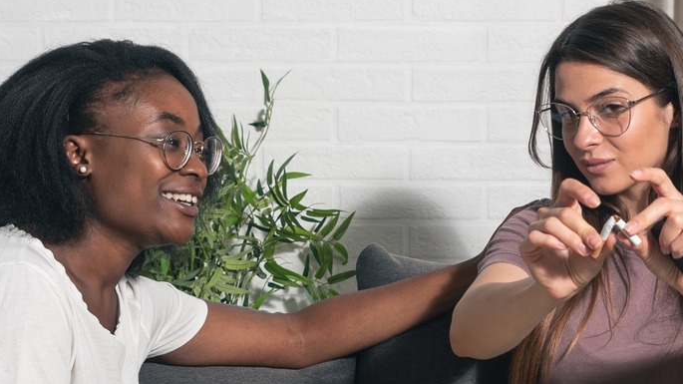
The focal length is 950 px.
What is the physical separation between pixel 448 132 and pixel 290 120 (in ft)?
1.39

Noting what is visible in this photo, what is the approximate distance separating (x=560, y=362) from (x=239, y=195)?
39.1 inches

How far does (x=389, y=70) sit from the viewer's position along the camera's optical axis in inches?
99.7

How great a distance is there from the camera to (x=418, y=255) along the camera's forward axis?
256 cm

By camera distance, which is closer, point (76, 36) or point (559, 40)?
point (559, 40)

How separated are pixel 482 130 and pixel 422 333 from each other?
0.79 m

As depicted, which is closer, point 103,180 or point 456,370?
point 103,180

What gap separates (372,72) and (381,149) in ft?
0.68

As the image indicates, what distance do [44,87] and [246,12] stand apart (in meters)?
1.11

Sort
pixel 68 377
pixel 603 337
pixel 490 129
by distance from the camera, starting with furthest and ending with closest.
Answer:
pixel 490 129 → pixel 603 337 → pixel 68 377

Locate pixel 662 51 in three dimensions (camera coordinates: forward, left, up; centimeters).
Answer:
(167, -57, 25)

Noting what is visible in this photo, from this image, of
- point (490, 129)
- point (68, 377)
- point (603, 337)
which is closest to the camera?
point (68, 377)

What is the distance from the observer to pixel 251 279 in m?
2.49

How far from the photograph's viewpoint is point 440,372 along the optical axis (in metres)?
1.90

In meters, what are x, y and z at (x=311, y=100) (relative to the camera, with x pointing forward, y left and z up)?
(2.54, 0.08, 0.25)

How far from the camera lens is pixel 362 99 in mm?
2538

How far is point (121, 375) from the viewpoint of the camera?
160 centimetres

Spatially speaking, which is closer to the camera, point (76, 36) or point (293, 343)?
point (293, 343)

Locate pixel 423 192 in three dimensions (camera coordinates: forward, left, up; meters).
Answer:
(2.54, -0.22, 0.00)

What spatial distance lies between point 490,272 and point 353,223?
916mm

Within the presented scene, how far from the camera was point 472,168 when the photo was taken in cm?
254

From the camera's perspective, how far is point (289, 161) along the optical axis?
2.42m

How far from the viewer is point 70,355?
54.8 inches
